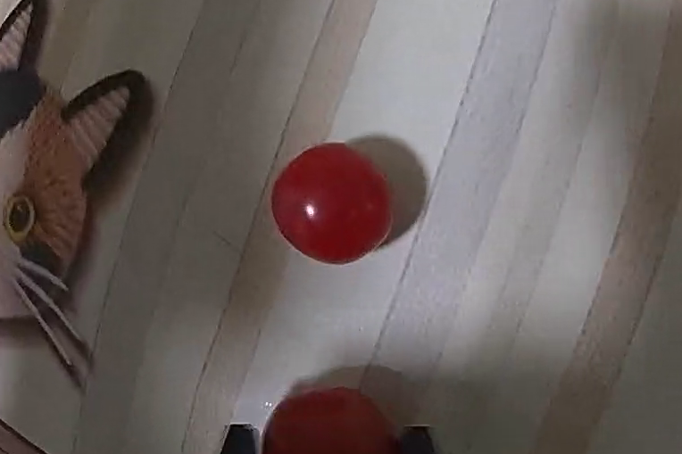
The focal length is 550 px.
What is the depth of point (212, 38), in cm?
14.0
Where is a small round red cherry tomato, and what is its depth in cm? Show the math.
Pixel: (328, 196)
Opposite edges: (296, 157), (368, 252)
Span in pixels = √((368 - 296)² + (252 - 157)²) = 119 px
Physical span ≈ 2.6 cm
Distance = focal length · physical span / span in pixels = 550 · 2.6 / 119 = 12.0 cm
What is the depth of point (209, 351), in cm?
14.5
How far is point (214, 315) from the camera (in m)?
0.144
